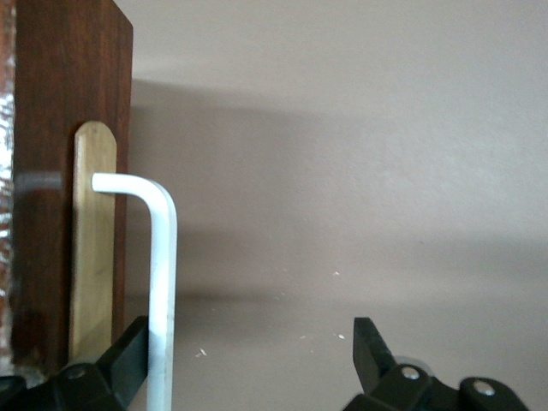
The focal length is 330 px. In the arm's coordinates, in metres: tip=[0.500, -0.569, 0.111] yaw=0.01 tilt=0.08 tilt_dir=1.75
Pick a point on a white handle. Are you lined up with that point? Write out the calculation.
White handle: pixel (157, 197)
Spot straight below the gripper: (267, 280)
Offset right in the image ≈ -0.035 m
Offset up in the image ≈ 0.067 m
Image right, in the arm's axes = (cos(yaw), sin(yaw)) = (cos(0.01), sin(0.01)) = (1.000, 0.010)
Image up, in the arm's axes = (-sin(yaw), cos(yaw)) = (-0.010, 1.000)
Move = offset right × image right + offset up × image up = -0.035 × (1.000, 0.010) + 0.067 × (-0.010, 1.000) = (-0.036, 0.067) m
Goal = tip + move = (0.500, -0.569) + (-0.036, 0.067) = (0.464, -0.502) m
Length of the move = √((-0.036)² + 0.067²) = 0.076 m
Lined up (within 0.02 m)? 0.076 ≥ 0.02, so no
